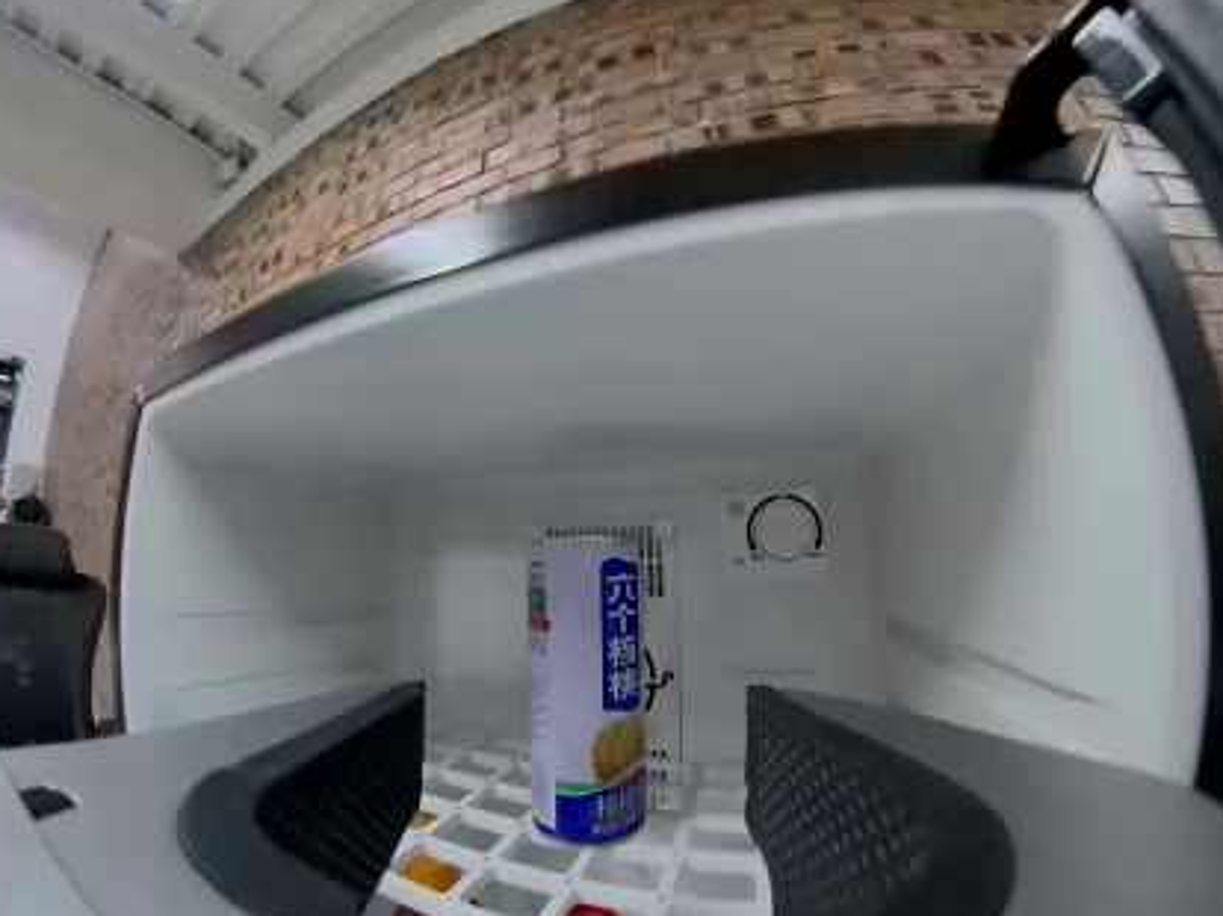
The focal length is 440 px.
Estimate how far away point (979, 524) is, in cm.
11.9
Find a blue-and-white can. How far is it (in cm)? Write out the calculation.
Pixel: (592, 687)
Endpoints: (531, 692), (644, 690)
Span in the image = √((644 - 531)² + (692 - 690)²) = 113 px
True span ≈ 4.6 cm
Depth = focal length × true span / span in the image = 440 × 4.6 / 113 = 17.9 cm
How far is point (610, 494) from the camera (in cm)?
30.0
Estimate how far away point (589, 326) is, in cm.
12.3
